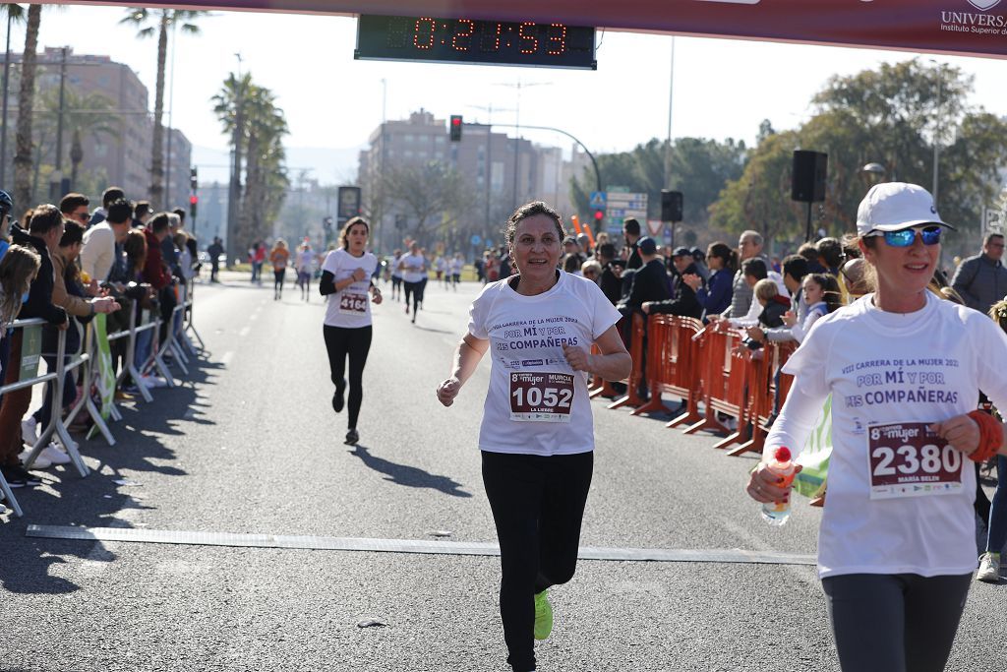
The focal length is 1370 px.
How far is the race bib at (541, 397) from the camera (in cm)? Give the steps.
Opposite edges: (509, 396), (573, 396)
Physical size ≈ 24.8 cm
Size in pixels = 573 - 509 = 64 px
Depth = focal length * physical size / size in pixels = 1370 * 24.8 / 64 = 530.9 cm
